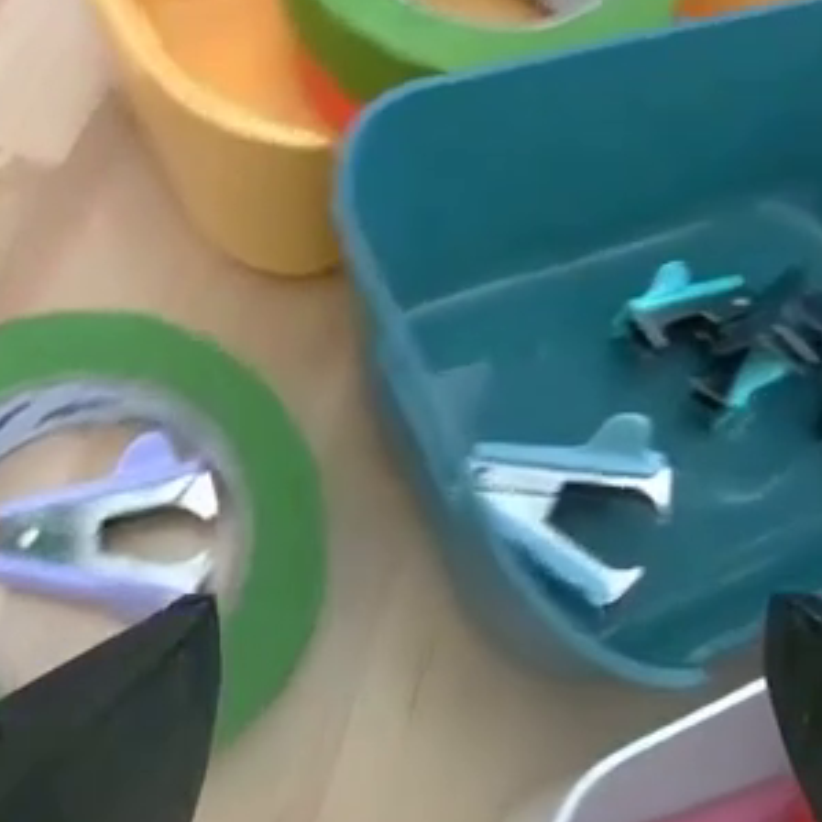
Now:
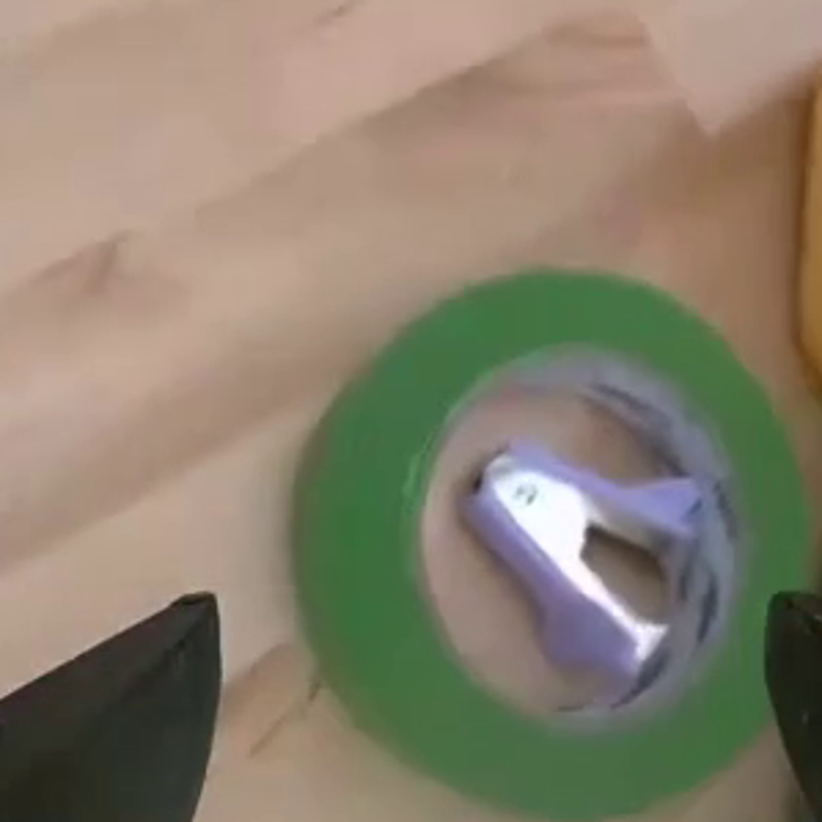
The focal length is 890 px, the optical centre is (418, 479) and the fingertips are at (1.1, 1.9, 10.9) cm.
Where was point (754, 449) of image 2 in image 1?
[193, 371]
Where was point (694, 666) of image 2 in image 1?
[238, 565]
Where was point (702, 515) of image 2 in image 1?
[195, 445]
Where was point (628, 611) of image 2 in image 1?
[166, 564]
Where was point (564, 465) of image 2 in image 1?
[61, 493]
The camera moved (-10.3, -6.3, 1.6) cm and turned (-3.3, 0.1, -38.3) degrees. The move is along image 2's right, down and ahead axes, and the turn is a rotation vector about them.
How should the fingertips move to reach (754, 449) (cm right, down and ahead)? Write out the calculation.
Same point in image 1: (193, 371)
Lens distortion: small
Corrected for the turn = (193, 371) rotated by (3.3, -0.1, 38.3) degrees = (322, 203)
Disparity in x = 322 - 754 = -432 px
Pixels from centre = 322 - 418 = -96 px
Depth = (focal length * move right - pixels from centre * move ahead) / disparity = (890 * (-10.3) - (-96) * 1.6) / (-432) = (-9167 - (-153.6)) / (-432) = -9013.4 / (-432) = 20.9 cm
Right of the camera = (x - centre x) * depth / focal length = (754 - 418) * 20.9 / 890 = 7.9 cm
Down from the camera = (y - centre y) * depth / focal length = (449 - 479) * 20.9 / 890 = -0.7 cm
From the fingertips = (right, down, depth) - fingertips = (7.9, -0.7, 20.9) - (1.1, 1.9, 10.9) = (6.8, -2.6, 10.0) cm
Between the fingers? no
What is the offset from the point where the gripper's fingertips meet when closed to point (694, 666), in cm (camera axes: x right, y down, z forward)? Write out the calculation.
Same point in image 1: (238, 565)
Lens distortion: small
Corrected for the turn = (238, 565) rotated by (3.3, -0.1, 38.3) degrees = (238, 387)
Disparity in x = 238 - 694 = -456 px
Pixels from centre = 238 - 418 = -180 px
Depth = (focal length * move right - pixels from centre * move ahead) / disparity = (890 * (-10.3) - (-180) * 1.6) / (-456) = (-9167 - (-288)) / (-456) = -8879 / (-456) = 19.5 cm
Right of the camera = (x - centre x) * depth / focal length = (694 - 418) * 19.5 / 890 = 6.0 cm
Down from the camera = (y - centre y) * depth / focal length = (666 - 479) * 19.5 / 890 = 4.1 cm
From the fingertips = (right, down, depth) - fingertips = (6.0, 4.1, 19.5) - (1.1, 1.9, 10.9) = (4.9, 2.2, 8.6) cm
Between the fingers? no
